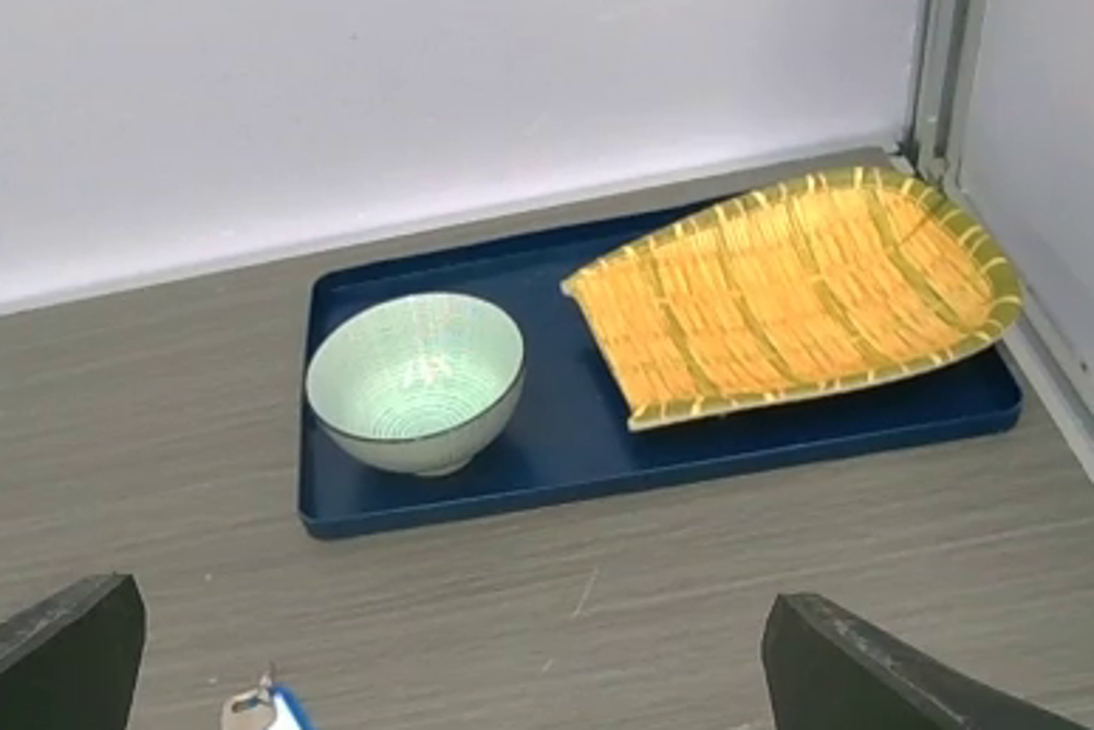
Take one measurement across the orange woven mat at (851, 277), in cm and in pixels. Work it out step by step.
Real size ≈ 20.7 cm
Opposite edges: (603, 352), (987, 237)
Size in pixels = √((987 - 603)² + (352 - 237)²) = 401 px
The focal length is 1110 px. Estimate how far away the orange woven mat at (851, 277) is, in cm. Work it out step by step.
Depth = focal length × real size / size in pixels = 1110 × 20.7 / 401 = 57.3 cm
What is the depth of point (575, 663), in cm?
48.4
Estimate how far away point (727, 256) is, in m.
0.616
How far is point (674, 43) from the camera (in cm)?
68.9
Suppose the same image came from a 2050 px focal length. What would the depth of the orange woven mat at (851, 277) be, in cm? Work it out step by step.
Depth = focal length × real size / size in pixels = 2050 × 20.7 / 401 = 105.8 cm
